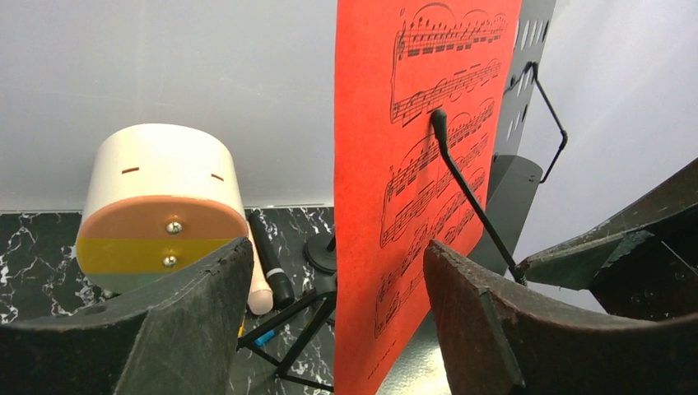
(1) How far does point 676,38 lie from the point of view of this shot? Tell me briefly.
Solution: The range from the camera to point 676,38 is 0.637 m.
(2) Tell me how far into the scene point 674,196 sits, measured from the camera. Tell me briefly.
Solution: The z-distance from the camera to point 674,196 is 0.186 m.
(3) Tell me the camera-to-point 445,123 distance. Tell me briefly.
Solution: Relative to the camera, point 445,123 sits at a depth of 0.148 m.
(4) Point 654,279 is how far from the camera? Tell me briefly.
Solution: The z-distance from the camera to point 654,279 is 0.199 m.
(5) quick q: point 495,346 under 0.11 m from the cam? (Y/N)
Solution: Y
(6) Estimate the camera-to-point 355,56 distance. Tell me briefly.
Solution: The distance from the camera to point 355,56 is 0.091 m.
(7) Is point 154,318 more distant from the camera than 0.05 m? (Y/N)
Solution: Y
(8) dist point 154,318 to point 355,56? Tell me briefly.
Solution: distance from point 154,318 to point 355,56 is roughly 0.076 m
